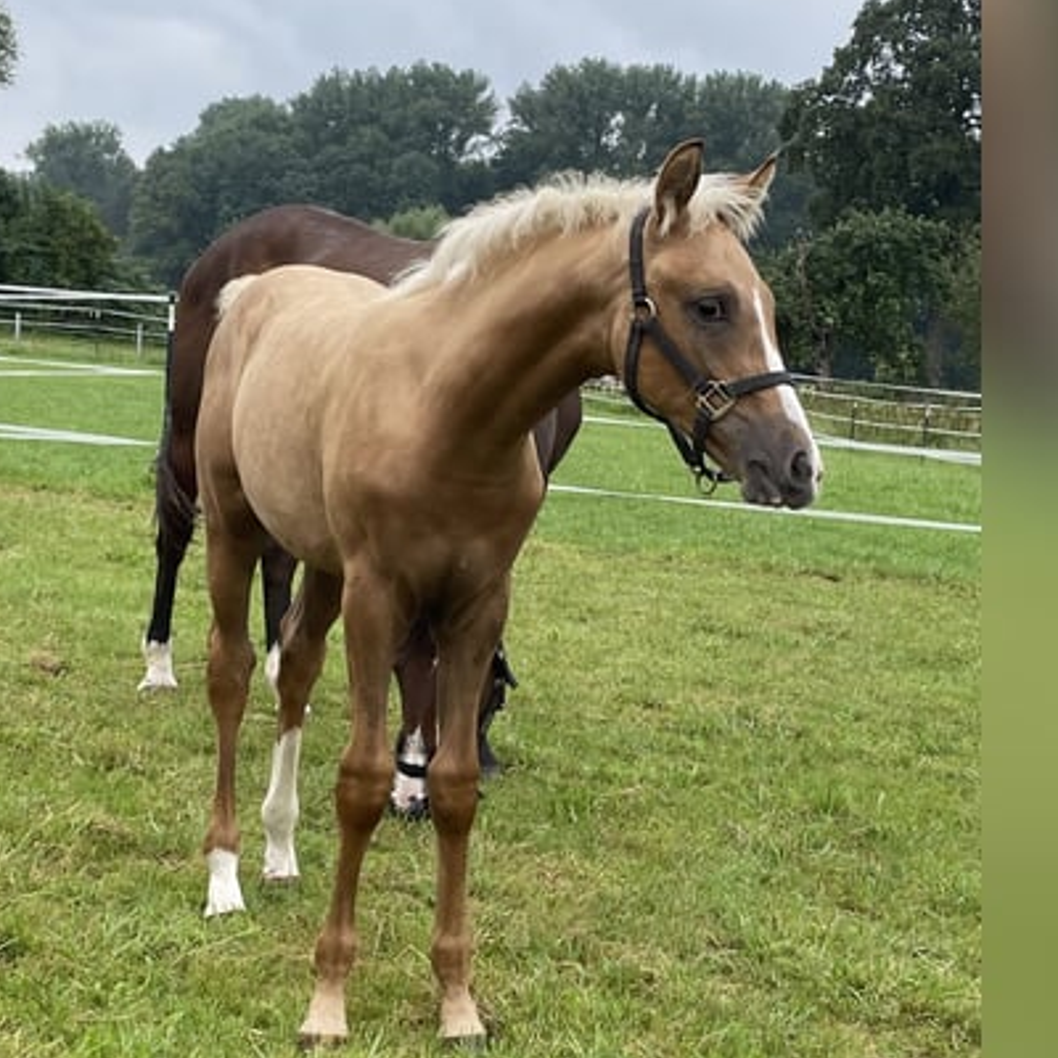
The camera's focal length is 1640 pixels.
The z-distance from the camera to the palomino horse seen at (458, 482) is 248cm.
